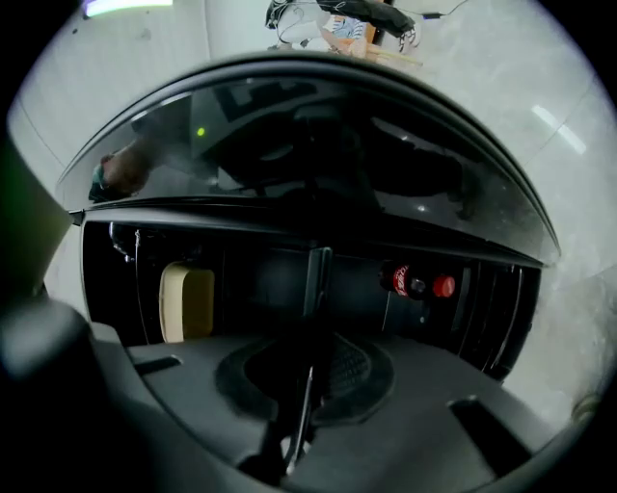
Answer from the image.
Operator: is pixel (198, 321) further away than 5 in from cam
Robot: Yes
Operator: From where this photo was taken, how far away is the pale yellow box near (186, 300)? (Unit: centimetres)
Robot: 20.6 cm
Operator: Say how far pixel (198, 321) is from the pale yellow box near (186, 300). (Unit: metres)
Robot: 0.059 m
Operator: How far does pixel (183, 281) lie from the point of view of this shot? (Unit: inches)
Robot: 7.8 in
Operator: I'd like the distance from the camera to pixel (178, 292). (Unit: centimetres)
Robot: 19.4 cm
